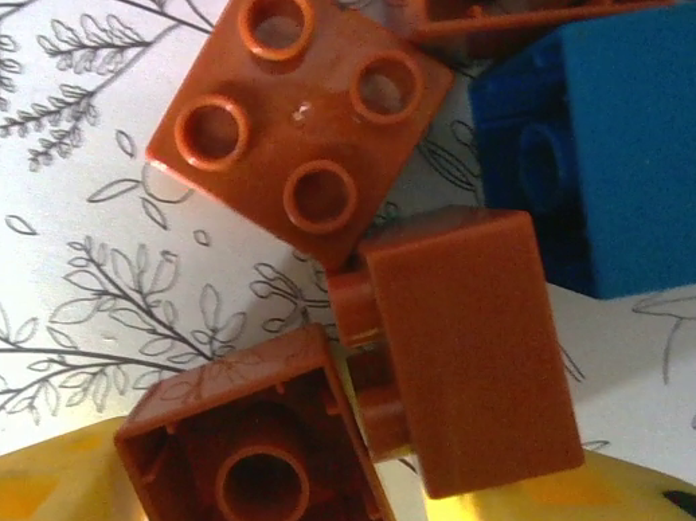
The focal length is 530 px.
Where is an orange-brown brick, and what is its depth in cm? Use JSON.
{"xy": [302, 108], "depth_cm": 7.2}
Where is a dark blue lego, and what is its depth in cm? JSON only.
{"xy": [589, 121], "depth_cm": 5.8}
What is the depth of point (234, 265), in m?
0.092
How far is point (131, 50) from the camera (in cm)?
8.9
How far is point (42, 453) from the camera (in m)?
0.076
